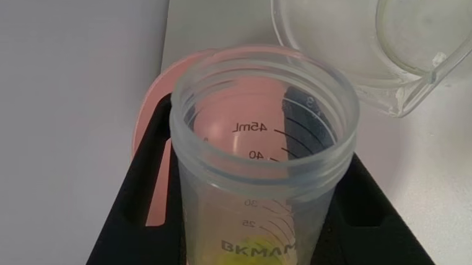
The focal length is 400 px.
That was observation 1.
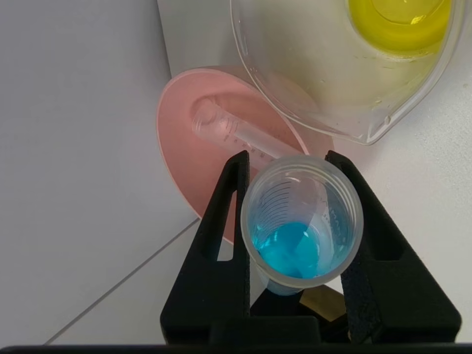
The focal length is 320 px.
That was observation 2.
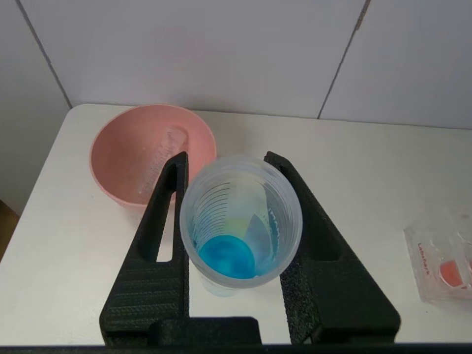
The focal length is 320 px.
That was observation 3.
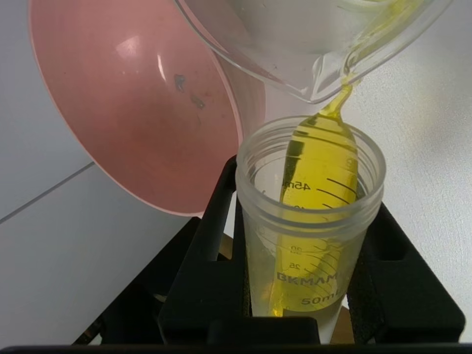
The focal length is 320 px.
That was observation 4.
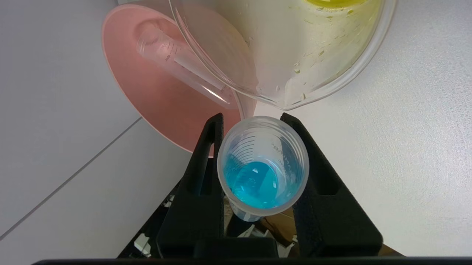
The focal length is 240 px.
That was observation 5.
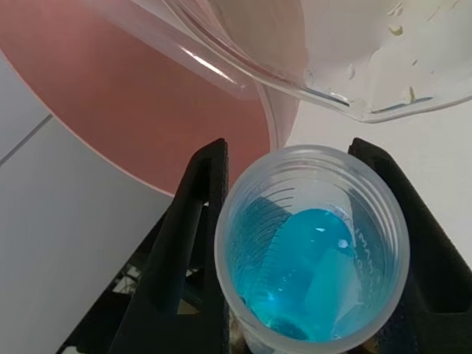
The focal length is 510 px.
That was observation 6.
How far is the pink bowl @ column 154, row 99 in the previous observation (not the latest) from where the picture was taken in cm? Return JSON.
{"answer_cm": 26.7}
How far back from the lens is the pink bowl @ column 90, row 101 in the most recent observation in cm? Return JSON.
{"answer_cm": 26.1}
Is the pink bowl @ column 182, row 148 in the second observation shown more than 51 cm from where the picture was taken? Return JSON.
{"answer": false}
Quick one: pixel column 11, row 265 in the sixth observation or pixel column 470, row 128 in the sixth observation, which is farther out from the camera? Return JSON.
{"answer": "pixel column 11, row 265 in the sixth observation"}
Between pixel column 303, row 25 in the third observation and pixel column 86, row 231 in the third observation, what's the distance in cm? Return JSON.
{"answer_cm": 37.0}
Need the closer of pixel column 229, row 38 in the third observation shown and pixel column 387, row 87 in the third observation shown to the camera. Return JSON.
{"answer": "pixel column 229, row 38 in the third observation shown"}
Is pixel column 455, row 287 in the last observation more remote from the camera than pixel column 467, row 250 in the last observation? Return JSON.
{"answer": false}
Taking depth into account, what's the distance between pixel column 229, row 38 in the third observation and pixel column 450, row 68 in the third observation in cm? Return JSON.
{"answer_cm": 28.1}
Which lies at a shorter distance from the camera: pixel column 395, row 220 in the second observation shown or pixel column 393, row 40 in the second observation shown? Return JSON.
{"answer": "pixel column 393, row 40 in the second observation shown"}
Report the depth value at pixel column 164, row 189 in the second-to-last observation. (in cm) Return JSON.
{"answer_cm": 64.4}
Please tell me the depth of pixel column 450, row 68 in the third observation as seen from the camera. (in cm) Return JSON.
{"answer_cm": 42.4}
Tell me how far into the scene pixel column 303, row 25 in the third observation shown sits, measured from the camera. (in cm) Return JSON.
{"answer_cm": 37.6}
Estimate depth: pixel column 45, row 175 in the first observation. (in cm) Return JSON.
{"answer_cm": 30.1}
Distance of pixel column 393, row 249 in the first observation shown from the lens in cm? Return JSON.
{"answer_cm": 7.6}
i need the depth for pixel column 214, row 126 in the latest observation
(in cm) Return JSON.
{"answer_cm": 25.6}
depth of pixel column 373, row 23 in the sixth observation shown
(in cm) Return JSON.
{"answer_cm": 21.4}
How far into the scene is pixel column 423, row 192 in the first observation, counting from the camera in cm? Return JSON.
{"answer_cm": 24.7}
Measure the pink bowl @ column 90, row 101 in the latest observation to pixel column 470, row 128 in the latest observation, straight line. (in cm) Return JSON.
{"answer_cm": 18.5}
